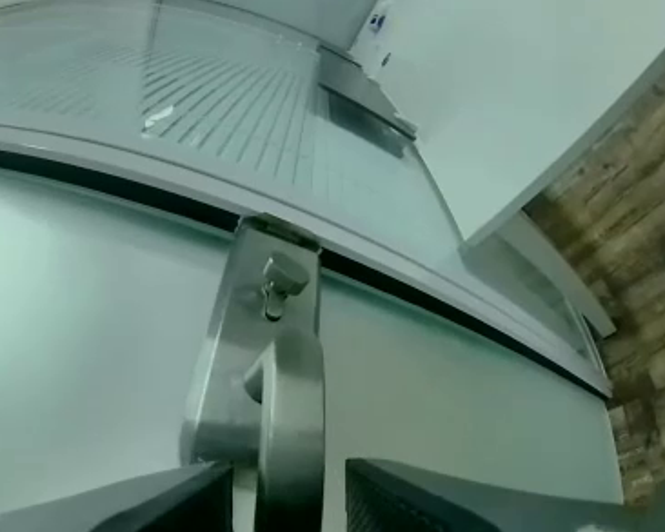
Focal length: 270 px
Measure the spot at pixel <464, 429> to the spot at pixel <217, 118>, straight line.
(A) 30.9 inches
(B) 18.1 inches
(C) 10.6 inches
(B)
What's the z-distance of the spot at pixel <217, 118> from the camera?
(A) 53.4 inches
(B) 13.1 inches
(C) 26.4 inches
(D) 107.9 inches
(B)
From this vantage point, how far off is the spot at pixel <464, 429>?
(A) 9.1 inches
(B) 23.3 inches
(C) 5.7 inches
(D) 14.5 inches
(A)
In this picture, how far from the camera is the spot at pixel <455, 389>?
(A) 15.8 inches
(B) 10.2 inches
(B)
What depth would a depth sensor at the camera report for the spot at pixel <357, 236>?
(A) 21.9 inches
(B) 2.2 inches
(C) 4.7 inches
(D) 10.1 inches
(D)
